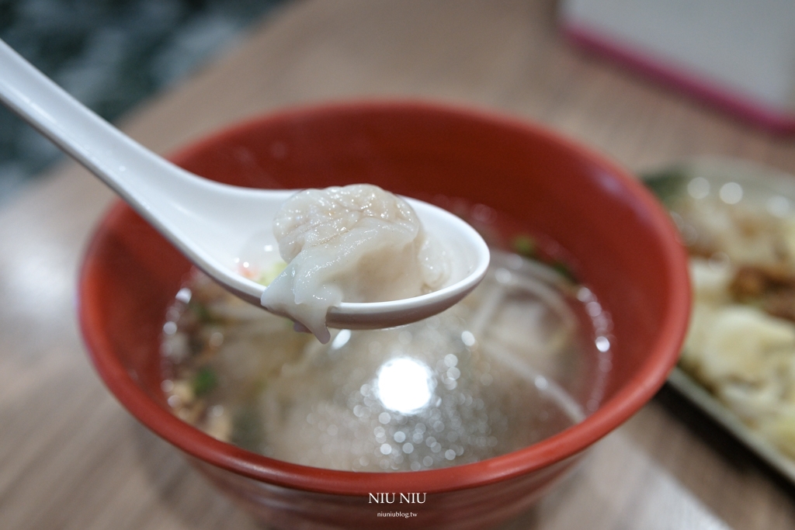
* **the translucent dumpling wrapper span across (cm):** 2.9
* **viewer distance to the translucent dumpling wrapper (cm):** 20.6
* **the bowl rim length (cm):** 14.5
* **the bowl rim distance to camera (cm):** 19.5
